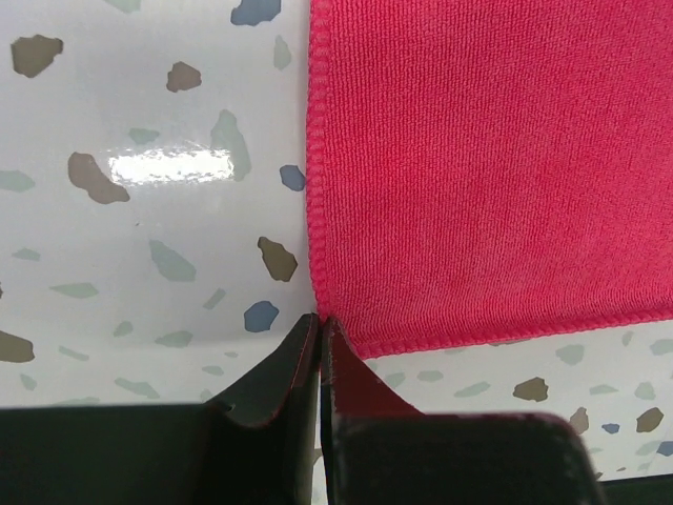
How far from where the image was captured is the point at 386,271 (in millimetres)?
150

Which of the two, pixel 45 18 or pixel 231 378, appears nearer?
pixel 45 18

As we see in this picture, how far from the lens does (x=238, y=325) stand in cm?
15.9

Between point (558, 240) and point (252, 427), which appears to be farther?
point (558, 240)

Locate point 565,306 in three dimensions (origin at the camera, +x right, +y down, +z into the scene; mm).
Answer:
(91, 21, 168)

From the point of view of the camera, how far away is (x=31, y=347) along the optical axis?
0.15 meters

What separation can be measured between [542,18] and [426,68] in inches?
1.42

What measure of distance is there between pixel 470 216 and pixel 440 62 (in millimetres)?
52

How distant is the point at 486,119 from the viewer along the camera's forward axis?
0.427 ft

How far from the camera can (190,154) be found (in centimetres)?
12.7

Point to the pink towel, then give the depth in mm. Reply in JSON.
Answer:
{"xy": [494, 168], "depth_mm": 138}

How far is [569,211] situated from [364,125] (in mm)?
82

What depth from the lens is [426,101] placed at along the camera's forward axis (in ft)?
0.41

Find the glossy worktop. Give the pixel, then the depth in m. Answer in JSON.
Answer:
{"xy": [159, 263], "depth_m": 0.143}

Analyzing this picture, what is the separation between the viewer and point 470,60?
122mm

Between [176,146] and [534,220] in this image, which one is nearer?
[176,146]

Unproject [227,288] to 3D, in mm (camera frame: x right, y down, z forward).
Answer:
(-43, 12, 151)

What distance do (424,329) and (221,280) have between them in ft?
0.26

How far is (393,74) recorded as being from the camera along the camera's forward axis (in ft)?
0.40
